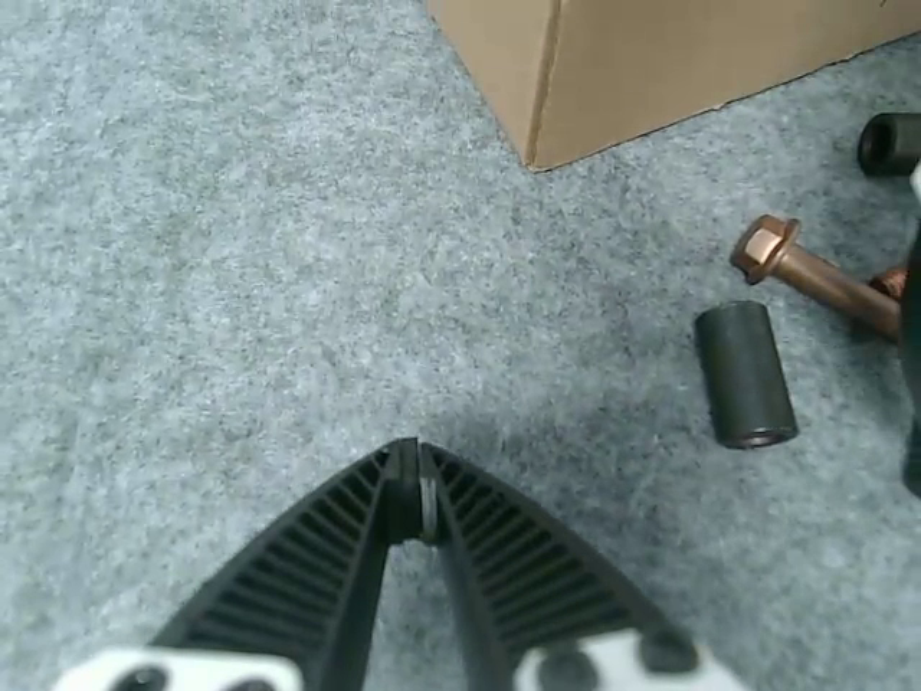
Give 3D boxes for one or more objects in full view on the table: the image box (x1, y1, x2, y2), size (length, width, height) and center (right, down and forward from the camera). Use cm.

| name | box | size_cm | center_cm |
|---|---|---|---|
| black cylinder | [695, 301, 799, 449] | [3.5, 1.7, 1.6] | [7.0, 0.9, 16.7] |
| copper bolt | [731, 216, 899, 341] | [4.7, 1.5, 1.6] | [9.7, -1.7, 17.8] |

